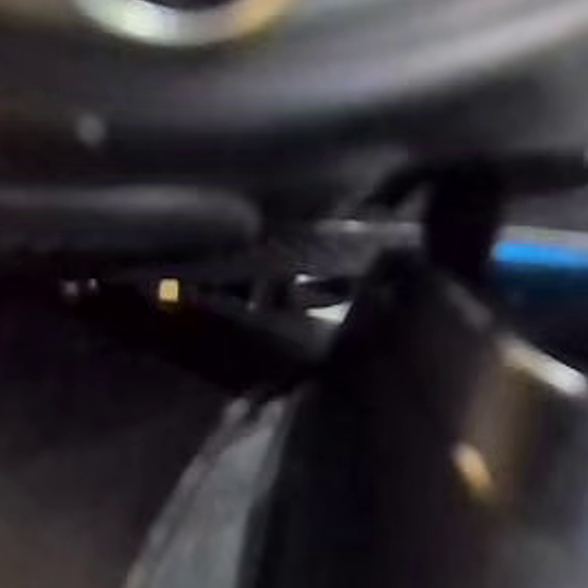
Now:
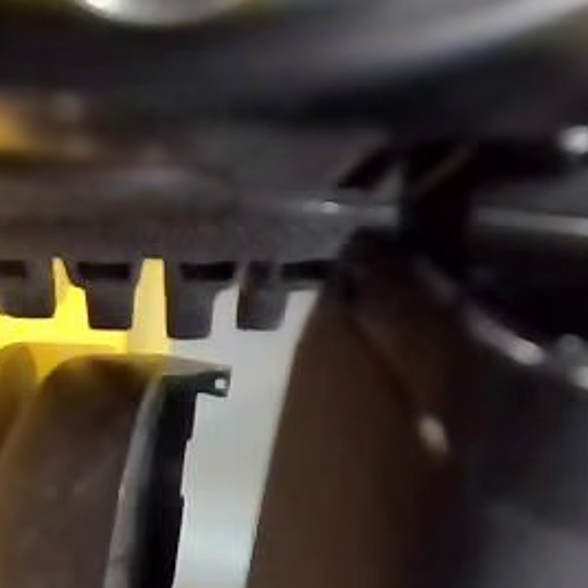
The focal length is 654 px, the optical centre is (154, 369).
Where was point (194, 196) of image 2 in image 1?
on the gripper
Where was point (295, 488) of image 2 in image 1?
on the gripper
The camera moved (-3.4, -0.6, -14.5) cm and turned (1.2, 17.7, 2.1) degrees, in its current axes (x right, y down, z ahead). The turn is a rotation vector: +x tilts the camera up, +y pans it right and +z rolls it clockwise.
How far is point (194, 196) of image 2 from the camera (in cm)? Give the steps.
Match in image 1: it moves with the camera, so can't triangulate
Depth ~ 6.3 cm
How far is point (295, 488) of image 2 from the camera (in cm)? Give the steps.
Match in image 1: it moves with the camera, so can't triangulate
Depth ~ 6.8 cm
